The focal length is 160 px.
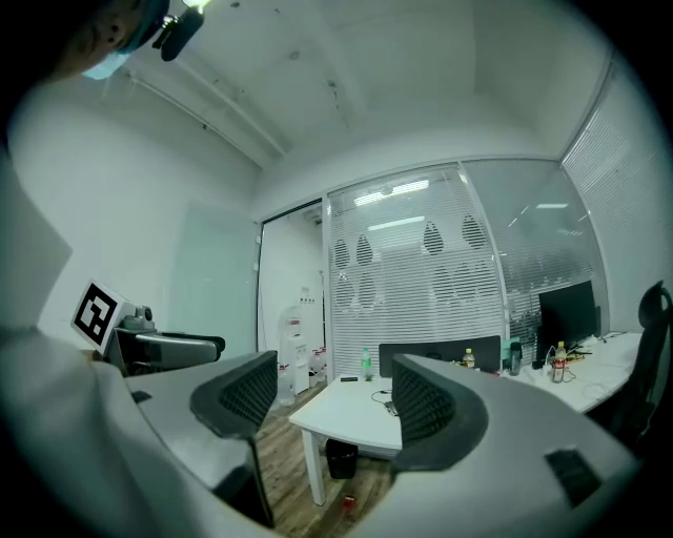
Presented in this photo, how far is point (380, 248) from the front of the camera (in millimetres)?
1198

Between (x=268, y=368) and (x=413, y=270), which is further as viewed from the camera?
(x=413, y=270)

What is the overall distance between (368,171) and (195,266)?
1761mm

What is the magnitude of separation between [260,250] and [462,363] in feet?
6.805

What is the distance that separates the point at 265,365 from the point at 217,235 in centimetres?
172.3

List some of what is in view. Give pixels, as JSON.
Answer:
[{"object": "mouse", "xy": [391, 408]}]

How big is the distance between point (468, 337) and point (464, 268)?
18.28 inches

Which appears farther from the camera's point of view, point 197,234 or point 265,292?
point 265,292

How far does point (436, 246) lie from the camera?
1.025m

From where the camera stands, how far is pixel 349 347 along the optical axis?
111.4 cm

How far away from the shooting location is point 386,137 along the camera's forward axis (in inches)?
50.62

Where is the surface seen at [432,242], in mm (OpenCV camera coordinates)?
(699, -241, 1042)

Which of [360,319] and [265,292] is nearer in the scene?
[360,319]

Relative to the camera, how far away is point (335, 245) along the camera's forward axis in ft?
4.463

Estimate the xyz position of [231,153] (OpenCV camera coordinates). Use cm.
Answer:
(-145.6, -168.6, 164.3)

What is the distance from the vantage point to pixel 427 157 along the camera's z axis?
1081mm

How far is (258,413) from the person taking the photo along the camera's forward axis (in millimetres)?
61

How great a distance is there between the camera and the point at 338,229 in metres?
1.371
